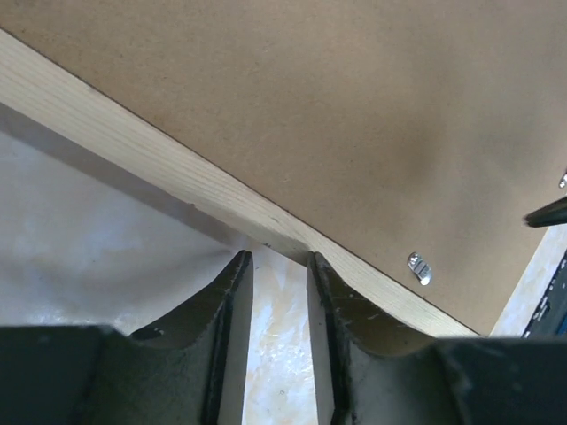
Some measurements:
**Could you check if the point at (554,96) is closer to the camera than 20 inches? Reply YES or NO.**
YES

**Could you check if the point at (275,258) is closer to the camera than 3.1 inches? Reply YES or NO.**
NO

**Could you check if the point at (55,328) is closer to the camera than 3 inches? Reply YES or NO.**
YES

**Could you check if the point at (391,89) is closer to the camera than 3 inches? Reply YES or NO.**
NO

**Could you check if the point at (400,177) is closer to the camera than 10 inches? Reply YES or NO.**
YES

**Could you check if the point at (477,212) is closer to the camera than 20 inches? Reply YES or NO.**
YES

